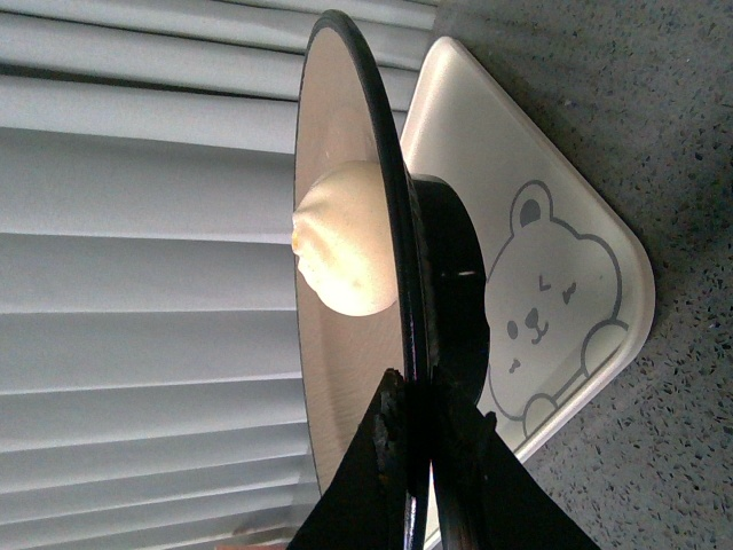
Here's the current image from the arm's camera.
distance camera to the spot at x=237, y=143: 40.5 cm
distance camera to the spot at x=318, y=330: 24.8 cm
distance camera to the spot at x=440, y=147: 33.1 cm
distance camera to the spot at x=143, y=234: 43.7 cm
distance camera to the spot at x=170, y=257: 49.8 cm
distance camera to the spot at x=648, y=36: 16.6 cm
